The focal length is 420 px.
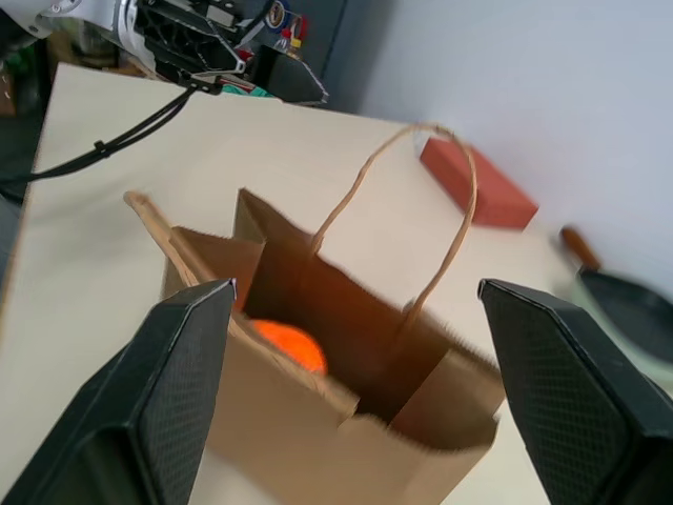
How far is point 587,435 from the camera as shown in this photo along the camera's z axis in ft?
0.20

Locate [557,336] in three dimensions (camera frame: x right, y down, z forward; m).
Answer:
(0.038, 0.014, 0.069)

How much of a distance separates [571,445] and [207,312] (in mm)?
67

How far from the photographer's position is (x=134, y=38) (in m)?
0.24

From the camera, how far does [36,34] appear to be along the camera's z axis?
0.26 m

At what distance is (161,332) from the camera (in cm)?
6.8

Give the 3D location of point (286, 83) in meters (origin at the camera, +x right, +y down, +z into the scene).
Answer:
(-0.027, -0.103, 0.253)

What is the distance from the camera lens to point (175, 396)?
0.211 feet

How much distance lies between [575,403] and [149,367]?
0.214ft

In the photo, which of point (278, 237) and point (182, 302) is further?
point (278, 237)

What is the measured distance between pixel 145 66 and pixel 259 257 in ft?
0.44

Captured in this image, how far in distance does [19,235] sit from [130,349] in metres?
0.37

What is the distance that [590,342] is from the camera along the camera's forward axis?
66 millimetres

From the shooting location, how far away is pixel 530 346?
78 mm

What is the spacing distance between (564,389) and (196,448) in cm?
6.3

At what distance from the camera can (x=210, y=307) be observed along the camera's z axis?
83mm

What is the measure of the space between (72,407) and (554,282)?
67.6 cm

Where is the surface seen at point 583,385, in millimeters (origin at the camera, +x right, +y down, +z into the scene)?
(38, 20, 63)

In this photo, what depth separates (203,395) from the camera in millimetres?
77

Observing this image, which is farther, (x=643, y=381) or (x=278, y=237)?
(x=278, y=237)
